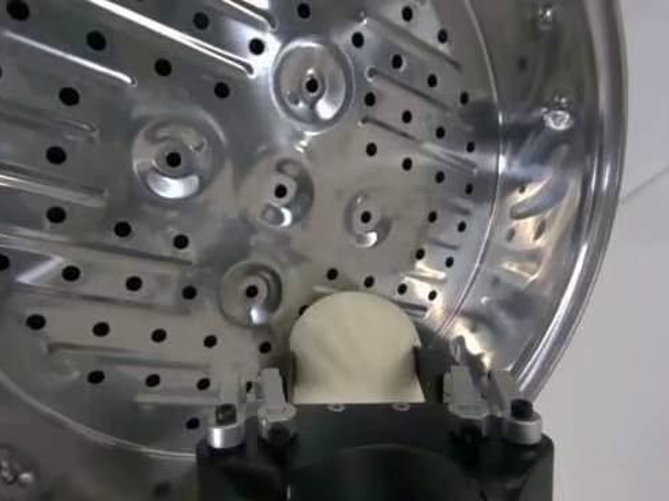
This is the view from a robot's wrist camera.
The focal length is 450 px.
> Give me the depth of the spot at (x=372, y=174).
That's 0.238 m.
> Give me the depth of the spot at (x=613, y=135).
That's 0.212 m.
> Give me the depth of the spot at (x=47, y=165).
That's 0.173 m.
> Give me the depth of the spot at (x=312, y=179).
That's 0.224 m.
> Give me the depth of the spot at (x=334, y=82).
That's 0.217 m.
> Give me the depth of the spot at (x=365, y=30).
That's 0.218 m.
